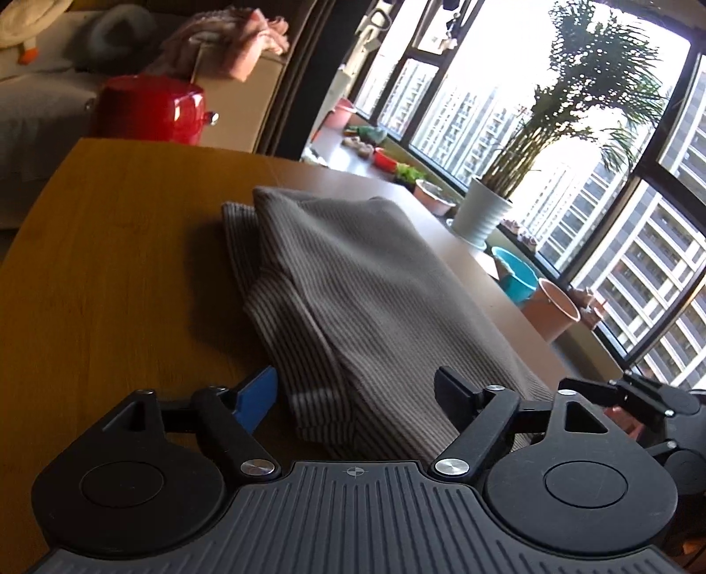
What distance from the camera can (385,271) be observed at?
0.793ft

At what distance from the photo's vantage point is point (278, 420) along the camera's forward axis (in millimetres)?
159

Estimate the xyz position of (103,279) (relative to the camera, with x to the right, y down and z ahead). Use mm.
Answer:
(-161, -8, 167)

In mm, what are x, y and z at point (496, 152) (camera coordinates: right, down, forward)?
(1097, -1062, 2201)

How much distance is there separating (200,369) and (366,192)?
1.215 ft

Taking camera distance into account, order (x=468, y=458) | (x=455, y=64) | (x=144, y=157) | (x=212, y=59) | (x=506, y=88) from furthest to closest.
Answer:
(x=455, y=64) > (x=506, y=88) > (x=212, y=59) > (x=144, y=157) > (x=468, y=458)

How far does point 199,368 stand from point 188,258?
0.307ft

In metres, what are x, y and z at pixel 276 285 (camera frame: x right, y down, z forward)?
(-0.045, -0.003, 0.190)

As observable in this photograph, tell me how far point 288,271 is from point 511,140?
2.05 m

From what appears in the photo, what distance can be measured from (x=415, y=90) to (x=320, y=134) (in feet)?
3.51

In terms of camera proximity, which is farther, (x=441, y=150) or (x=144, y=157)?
(x=441, y=150)

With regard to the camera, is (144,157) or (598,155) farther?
(598,155)

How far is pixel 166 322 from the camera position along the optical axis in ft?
0.56

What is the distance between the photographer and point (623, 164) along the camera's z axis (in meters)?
1.30

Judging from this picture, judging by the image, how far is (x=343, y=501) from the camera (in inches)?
2.06

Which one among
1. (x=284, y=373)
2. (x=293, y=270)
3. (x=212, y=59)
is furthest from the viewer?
(x=212, y=59)

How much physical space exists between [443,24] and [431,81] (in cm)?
65.9

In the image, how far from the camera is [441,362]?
198 mm

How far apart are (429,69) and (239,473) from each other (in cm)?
345.1

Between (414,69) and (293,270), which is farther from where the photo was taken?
(414,69)

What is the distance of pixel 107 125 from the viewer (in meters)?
0.40

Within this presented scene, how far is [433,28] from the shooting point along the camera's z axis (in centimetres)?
244.5

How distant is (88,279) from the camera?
16.1 cm
